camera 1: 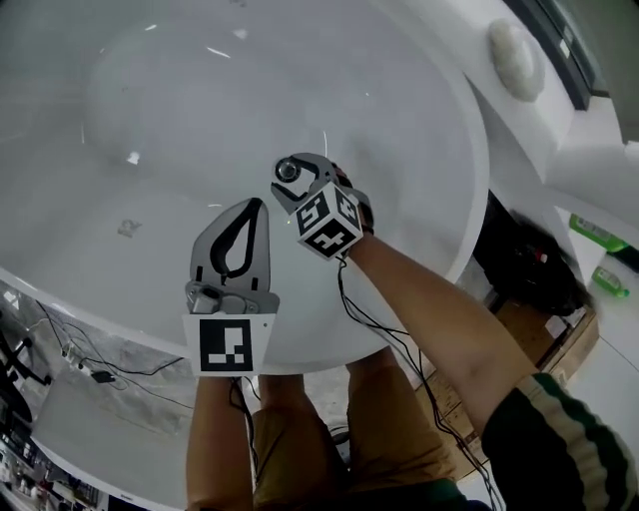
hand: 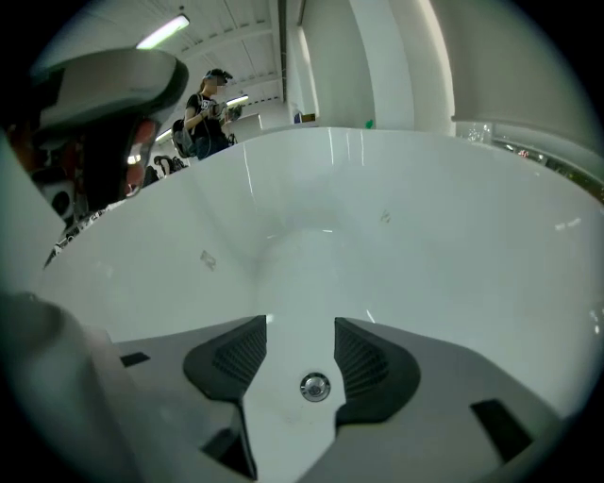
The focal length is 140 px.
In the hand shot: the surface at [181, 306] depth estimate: 24.3 centimeters
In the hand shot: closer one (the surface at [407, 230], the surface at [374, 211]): the surface at [407, 230]
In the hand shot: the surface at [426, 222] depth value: 20.7 centimeters
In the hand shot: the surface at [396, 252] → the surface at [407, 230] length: 5.9 centimeters
